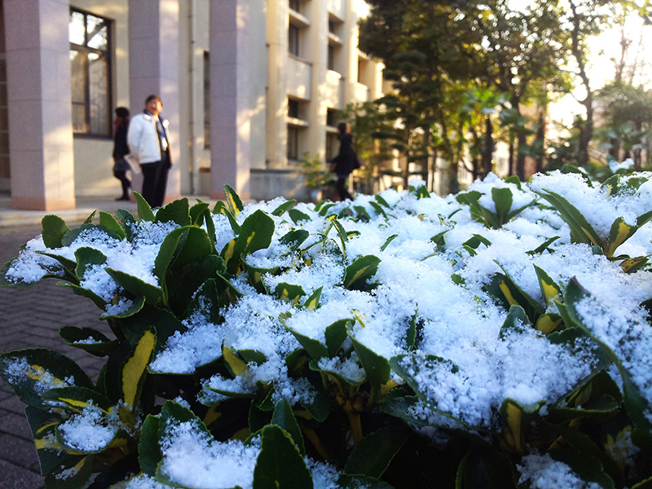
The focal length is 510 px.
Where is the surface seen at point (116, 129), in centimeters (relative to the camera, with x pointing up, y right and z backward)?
(238, -436, -1058)

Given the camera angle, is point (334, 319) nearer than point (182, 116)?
Yes

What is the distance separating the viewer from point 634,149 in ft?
55.7

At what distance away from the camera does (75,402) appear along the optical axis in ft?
2.69

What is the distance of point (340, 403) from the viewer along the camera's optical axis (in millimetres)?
786

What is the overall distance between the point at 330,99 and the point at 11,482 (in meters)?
21.6

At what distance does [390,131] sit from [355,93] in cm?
604

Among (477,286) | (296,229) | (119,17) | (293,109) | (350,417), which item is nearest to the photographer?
(350,417)

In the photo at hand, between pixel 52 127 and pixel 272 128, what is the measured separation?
10577mm

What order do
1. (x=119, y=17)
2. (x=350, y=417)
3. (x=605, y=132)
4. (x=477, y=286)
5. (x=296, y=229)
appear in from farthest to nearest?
(x=605, y=132) > (x=119, y=17) > (x=296, y=229) > (x=477, y=286) > (x=350, y=417)

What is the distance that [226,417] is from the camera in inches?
33.6

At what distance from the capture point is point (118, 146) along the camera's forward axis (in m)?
10.5

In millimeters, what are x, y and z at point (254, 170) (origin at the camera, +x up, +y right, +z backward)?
(2295, -2219, -15844)

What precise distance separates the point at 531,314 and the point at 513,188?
3.19ft

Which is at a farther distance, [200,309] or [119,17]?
[119,17]

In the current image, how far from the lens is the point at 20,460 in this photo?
7.67 feet

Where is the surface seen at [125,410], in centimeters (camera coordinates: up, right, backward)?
(-28, -34, -85)

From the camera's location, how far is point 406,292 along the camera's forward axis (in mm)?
896

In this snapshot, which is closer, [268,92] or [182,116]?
[182,116]

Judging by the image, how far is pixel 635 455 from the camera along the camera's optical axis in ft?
2.21

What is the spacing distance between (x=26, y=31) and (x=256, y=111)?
9.80 meters

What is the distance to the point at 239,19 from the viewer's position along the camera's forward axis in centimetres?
1247

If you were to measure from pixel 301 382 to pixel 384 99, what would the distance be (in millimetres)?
18713
